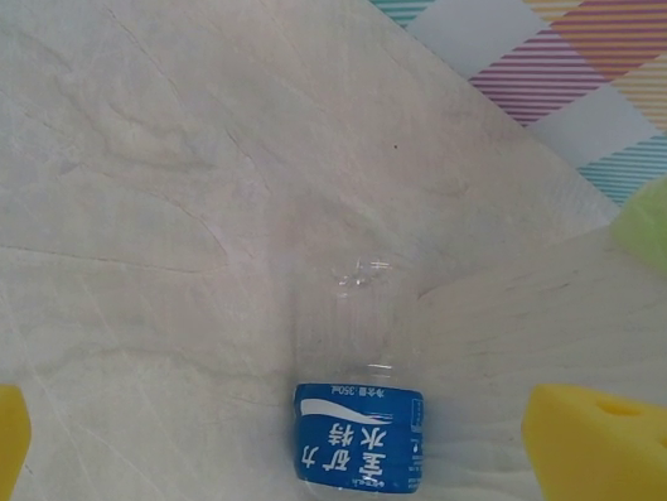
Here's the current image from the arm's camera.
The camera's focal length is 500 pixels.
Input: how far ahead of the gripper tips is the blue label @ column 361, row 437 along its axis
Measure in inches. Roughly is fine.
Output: 4 inches
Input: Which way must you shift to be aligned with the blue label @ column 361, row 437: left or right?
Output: Right
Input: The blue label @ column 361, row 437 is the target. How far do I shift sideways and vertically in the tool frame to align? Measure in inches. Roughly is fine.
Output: Right by 2 inches, down by 5 inches
